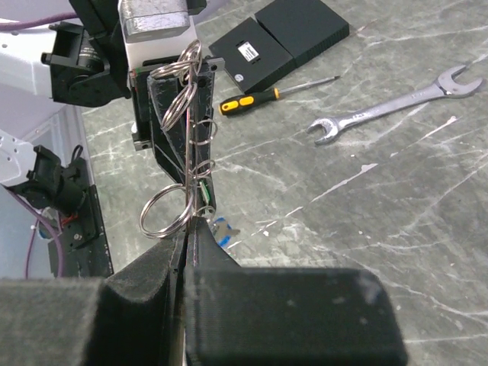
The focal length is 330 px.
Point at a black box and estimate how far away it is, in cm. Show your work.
Pixel: (260, 62)
Edges: (228, 74), (274, 40)
Size in pixels = sqrt((274 - 228)**2 + (74 - 40)**2) = 57 px
Physical size ~ 10.0 cm
Depth = focal length * physical size / size in pixels = 330 * 10.0 / 57 = 57.9 cm
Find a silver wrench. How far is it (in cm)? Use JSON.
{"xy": [444, 88], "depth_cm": 44.0}
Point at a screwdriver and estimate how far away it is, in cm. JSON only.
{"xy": [245, 102], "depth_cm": 55.3}
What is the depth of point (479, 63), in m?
0.44
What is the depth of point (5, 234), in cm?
70.8
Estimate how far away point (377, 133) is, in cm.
46.1
